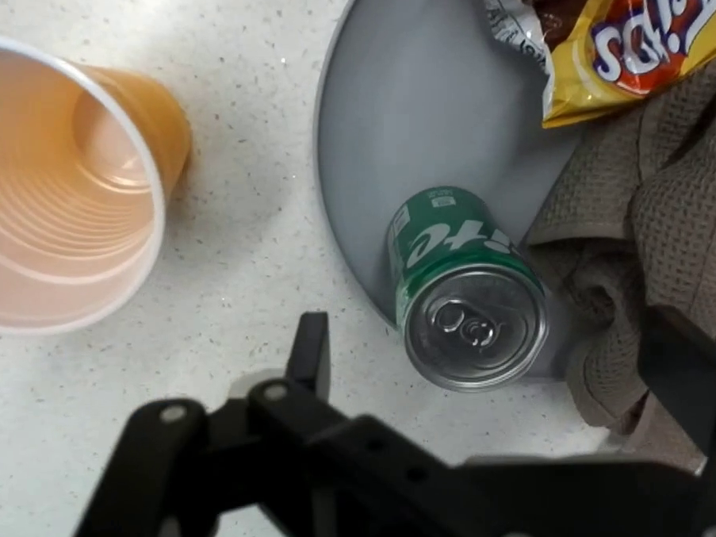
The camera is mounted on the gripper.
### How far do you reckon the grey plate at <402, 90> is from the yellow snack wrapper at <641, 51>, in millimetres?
104 millimetres.

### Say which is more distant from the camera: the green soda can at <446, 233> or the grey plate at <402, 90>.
The grey plate.

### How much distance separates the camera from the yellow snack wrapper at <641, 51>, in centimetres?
23.3 centimetres.

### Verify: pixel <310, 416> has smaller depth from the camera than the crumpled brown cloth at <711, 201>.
Yep.

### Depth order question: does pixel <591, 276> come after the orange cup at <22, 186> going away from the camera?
Yep.

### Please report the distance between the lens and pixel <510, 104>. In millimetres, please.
281 millimetres.

